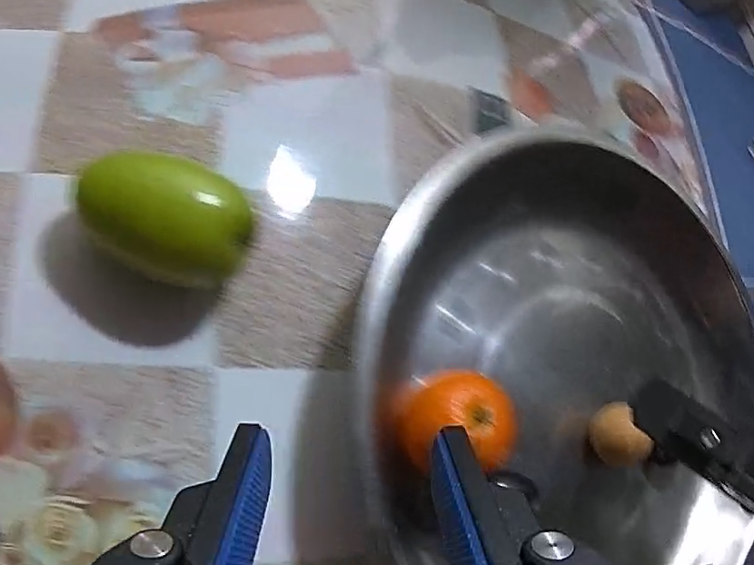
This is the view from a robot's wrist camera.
What's the depth of the bowl @ 544,265 in this frame, in centimetres? Reply in plain English.
I'd estimate 23.0 centimetres.
Please work out how wide the green fruit @ 176,221 is. Measure in centimetres. Reply in plain English.
3.4 centimetres
Report the depth value at the green fruit @ 176,221. Measure in centimetres. Reply in plain English.
Its depth is about 14.5 centimetres.
What's the camera's distance to the orange @ 453,397, in centimetres? Reply in plain English.
About 16.9 centimetres from the camera.
